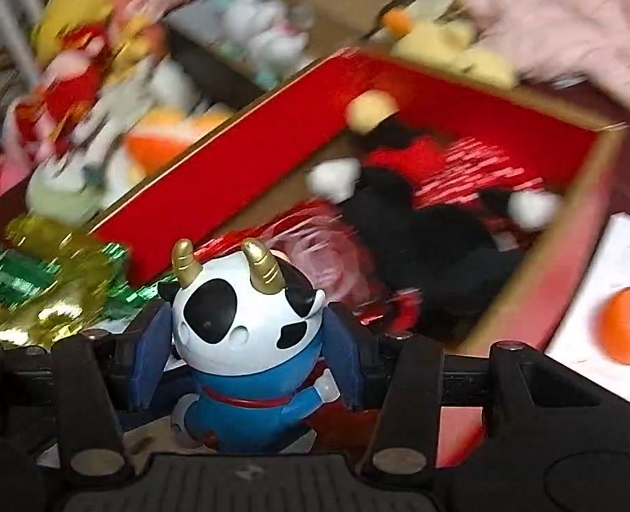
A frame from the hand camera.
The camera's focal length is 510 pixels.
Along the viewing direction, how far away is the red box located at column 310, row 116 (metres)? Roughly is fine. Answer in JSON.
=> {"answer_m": 0.45}
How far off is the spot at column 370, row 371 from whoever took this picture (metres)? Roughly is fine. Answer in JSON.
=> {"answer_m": 0.11}
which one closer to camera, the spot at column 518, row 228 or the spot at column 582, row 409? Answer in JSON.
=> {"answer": "spot at column 582, row 409"}
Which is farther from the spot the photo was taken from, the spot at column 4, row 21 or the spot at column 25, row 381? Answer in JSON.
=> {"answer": "spot at column 4, row 21"}
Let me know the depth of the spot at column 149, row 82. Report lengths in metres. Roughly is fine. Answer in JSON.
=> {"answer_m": 0.87}
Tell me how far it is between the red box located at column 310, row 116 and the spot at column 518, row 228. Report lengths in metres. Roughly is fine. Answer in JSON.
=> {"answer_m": 0.21}
